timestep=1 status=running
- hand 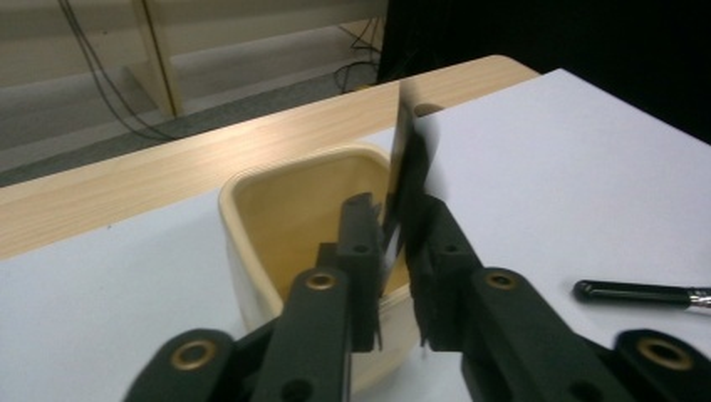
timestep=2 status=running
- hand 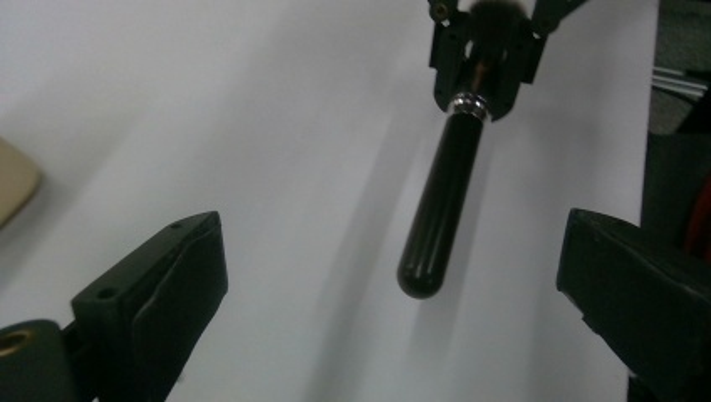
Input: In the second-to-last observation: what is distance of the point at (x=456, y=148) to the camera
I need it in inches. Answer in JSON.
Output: {"result_in": 14.6}
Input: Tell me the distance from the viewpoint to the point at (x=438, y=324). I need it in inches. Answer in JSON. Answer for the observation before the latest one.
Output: {"result_in": 3.1}
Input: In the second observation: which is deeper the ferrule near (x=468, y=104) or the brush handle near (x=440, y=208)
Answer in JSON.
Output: {"result": "ferrule"}
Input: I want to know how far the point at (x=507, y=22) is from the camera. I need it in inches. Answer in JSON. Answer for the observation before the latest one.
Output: {"result_in": 45.0}
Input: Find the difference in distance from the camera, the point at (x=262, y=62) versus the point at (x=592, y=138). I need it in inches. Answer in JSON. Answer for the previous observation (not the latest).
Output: {"result_in": 48.2}
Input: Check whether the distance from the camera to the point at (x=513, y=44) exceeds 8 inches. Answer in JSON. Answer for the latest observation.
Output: {"result": false}
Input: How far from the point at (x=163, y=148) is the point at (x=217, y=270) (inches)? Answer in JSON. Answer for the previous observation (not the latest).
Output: {"result_in": 6.6}
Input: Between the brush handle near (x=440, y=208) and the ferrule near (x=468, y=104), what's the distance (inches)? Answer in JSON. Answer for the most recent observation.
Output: {"result_in": 2.2}
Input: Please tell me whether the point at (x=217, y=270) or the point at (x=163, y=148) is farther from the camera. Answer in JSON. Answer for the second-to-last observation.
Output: {"result": "point at (x=163, y=148)"}
